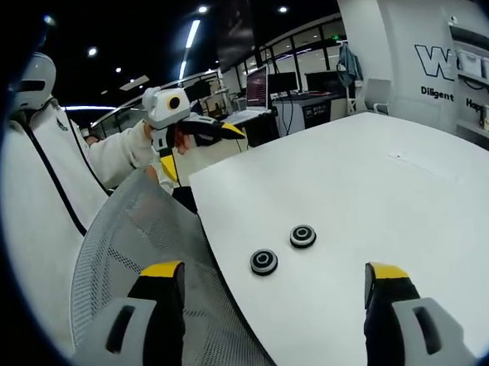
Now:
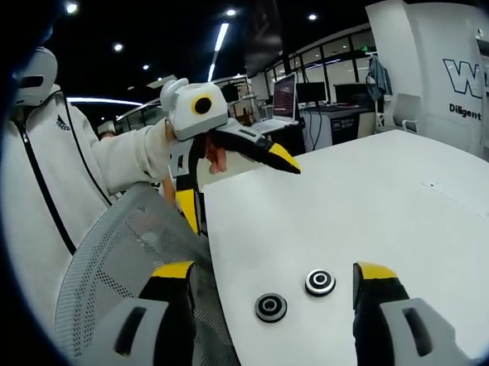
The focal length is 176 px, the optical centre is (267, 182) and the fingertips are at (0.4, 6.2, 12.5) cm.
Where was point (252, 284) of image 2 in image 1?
[243, 243]
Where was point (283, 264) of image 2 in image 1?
[268, 226]
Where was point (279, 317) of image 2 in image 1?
[272, 268]
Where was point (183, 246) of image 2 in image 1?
[178, 221]
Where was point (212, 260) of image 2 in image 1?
[205, 230]
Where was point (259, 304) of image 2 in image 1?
[253, 259]
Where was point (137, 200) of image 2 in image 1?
[135, 187]
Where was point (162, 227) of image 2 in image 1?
[158, 207]
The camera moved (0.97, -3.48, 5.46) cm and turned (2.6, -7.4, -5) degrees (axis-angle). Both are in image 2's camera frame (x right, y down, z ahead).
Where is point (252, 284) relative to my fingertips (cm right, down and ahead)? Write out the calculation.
Match in image 1: (243, 243)
Lens distortion: too large to triangulate
Estimated depth ≈ 24.2 cm
Right of the camera ≈ -2.5 cm
Down from the camera ≈ 16.0 cm
From the fingertips = (right, down, depth) - fingertips = (-2.5, 16.0, 24.2) - (0.4, 6.2, 12.5) = (-2.9, 9.8, 11.7) cm
Between the fingers? no
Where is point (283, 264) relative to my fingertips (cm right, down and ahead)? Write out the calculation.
Match in image 1: (268, 226)
Lens distortion: too large to triangulate
Estimated depth ≈ 26.8 cm
Right of the camera ≈ 2.5 cm
Down from the camera ≈ 13.6 cm
From the fingertips = (right, down, depth) - fingertips = (2.5, 13.6, 26.8) - (0.4, 6.2, 12.5) = (2.1, 7.4, 14.3) cm
Between the fingers? no
